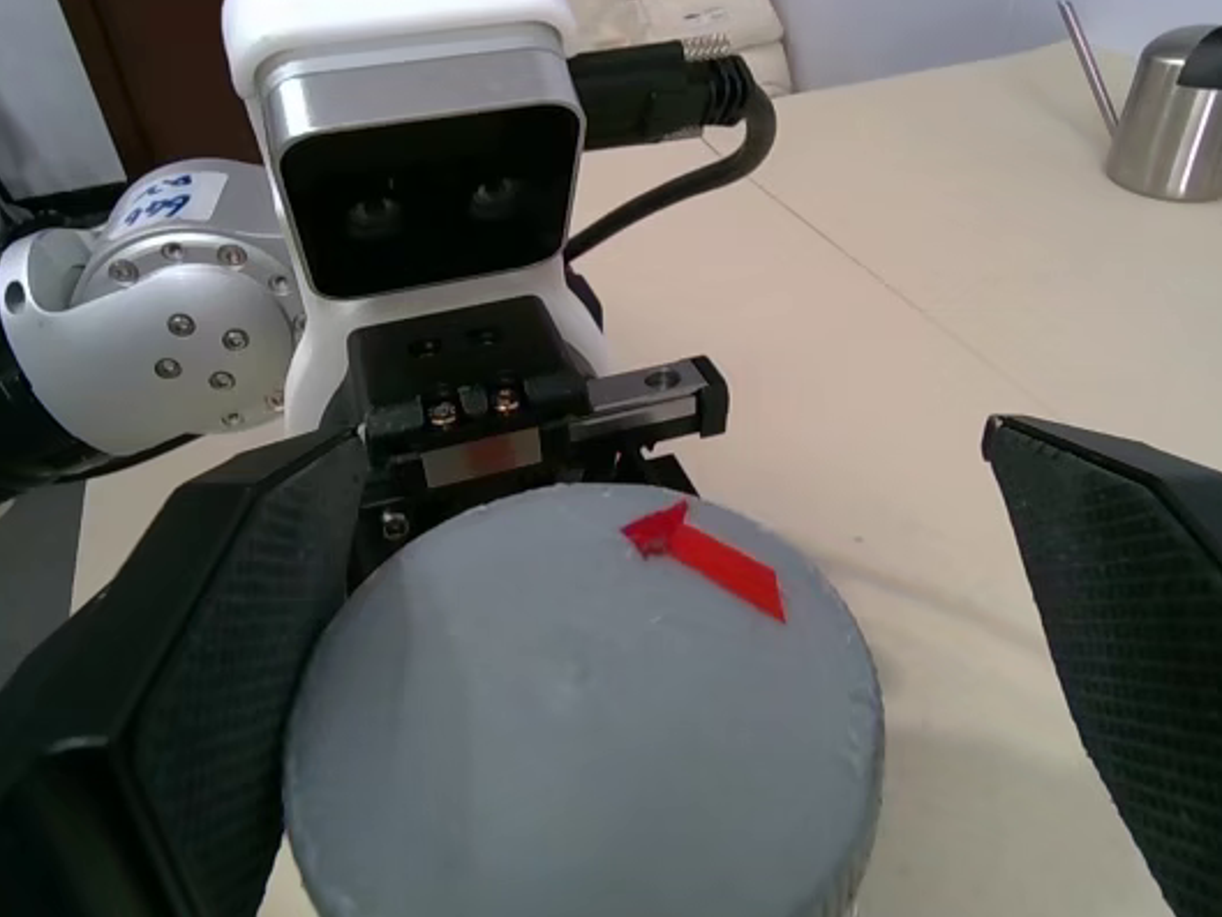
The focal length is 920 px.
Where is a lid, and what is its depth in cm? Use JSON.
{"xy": [550, 733], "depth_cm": 7.2}
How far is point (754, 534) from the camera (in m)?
0.09
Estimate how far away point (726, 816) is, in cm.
6.7
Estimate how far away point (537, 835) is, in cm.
6.6
